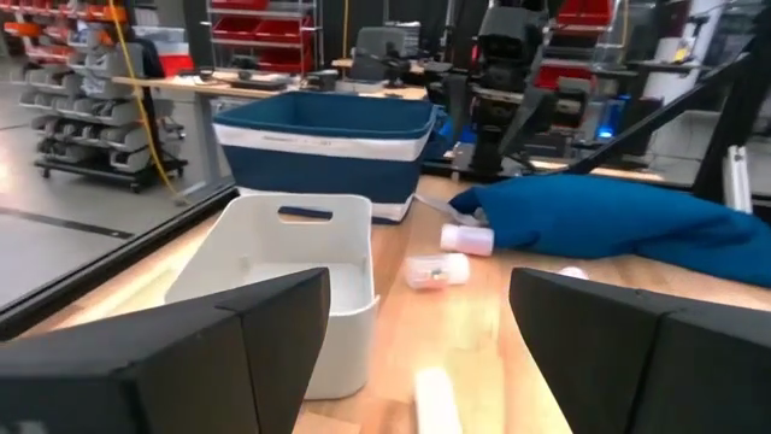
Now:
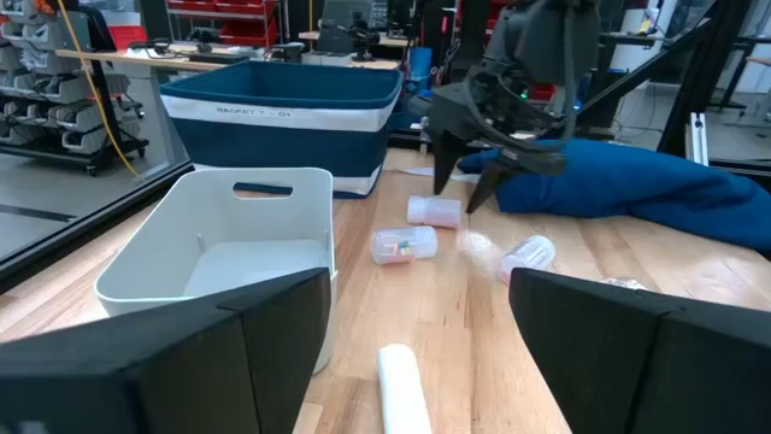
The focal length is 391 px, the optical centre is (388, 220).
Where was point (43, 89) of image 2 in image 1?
[99, 113]
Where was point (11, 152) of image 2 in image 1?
[65, 169]
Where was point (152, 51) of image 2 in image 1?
[197, 78]
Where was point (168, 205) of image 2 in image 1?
[220, 227]
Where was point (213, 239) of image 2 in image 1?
[258, 259]
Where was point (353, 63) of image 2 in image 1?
[384, 90]
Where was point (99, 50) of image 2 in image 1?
[150, 77]
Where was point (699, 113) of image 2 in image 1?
[739, 147]
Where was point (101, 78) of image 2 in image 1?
[150, 103]
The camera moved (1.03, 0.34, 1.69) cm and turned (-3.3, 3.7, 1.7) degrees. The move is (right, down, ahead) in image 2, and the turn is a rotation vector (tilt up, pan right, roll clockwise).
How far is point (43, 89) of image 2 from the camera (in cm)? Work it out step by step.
In image 1: (99, 113)
Lens distortion: small
Without the rotation = (99, 113) rotated by (3.3, -3.7, -1.7) degrees = (49, 92)
Parallax in x = 49 - 43 = 6 px, too small to triangulate
Depth ≈ 232.5 cm
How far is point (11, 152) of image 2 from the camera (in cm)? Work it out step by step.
In image 1: (65, 169)
Lens distortion: small
Without the rotation = (65, 169) rotated by (3.3, -3.7, -1.7) degrees = (15, 153)
Parallax in x = 15 - 11 = 4 px, too small to triangulate
Depth ≈ 255.7 cm
